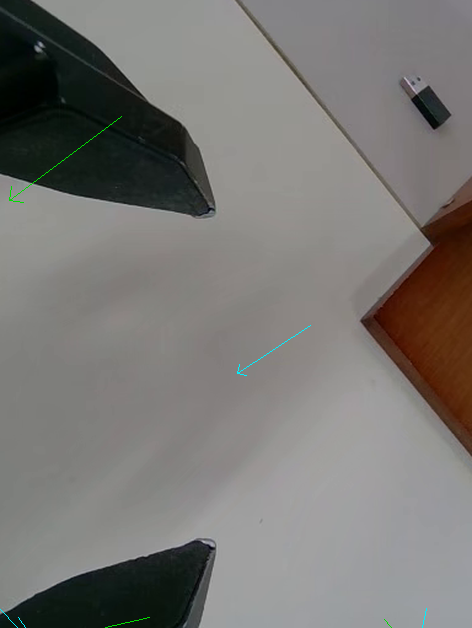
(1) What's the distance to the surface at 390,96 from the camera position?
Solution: about 11.0 inches
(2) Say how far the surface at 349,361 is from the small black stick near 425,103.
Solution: about 6.4 inches
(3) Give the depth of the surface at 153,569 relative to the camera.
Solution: about 3.6 inches
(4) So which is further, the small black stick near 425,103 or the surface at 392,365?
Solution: the small black stick near 425,103
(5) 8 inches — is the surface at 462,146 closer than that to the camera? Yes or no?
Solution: no
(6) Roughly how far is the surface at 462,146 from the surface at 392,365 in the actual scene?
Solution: about 5.8 inches
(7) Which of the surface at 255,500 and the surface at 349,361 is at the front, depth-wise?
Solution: the surface at 255,500
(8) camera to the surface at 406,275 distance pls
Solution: about 9.5 inches
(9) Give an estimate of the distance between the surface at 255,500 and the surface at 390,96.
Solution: about 9.1 inches
